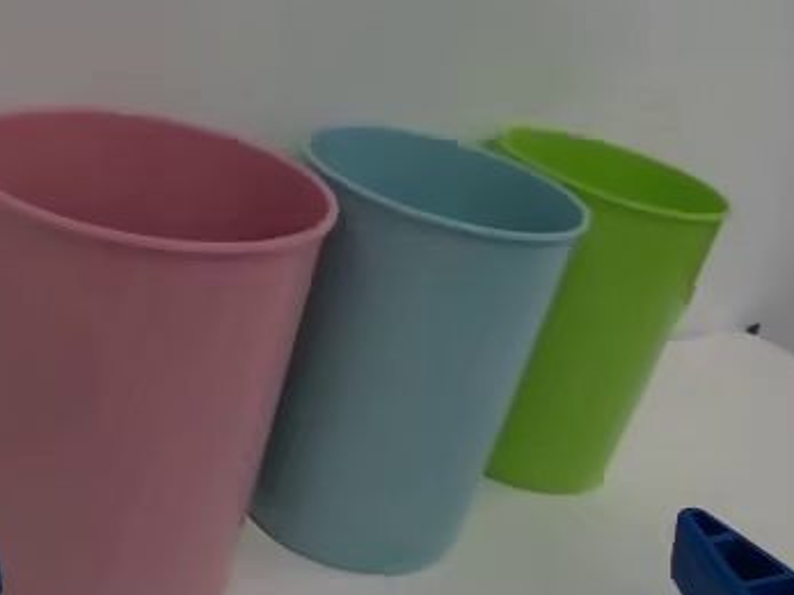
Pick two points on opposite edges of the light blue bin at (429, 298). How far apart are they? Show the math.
True size ≈ 26.4 cm
Edge pixels: (387, 573), (455, 143)
Size in pixels = sqrt((455 - 387)^2 + (573 - 143)^2) = 435 px
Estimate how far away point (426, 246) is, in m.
0.434
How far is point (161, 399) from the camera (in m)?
0.362
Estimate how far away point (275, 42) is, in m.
0.503
